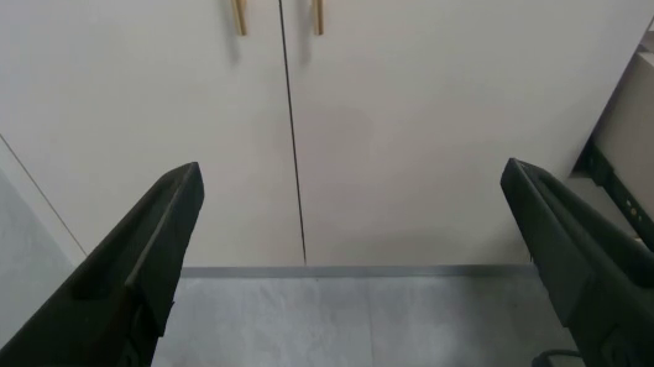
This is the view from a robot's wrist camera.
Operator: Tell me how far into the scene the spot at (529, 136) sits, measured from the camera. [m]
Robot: 0.502 metres
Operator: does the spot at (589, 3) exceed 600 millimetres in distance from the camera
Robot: No
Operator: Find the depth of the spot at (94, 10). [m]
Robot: 0.396 metres
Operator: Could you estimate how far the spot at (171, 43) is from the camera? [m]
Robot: 0.417 metres
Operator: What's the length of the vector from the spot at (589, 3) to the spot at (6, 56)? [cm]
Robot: 60.2 centimetres
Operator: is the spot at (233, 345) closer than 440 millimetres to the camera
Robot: No
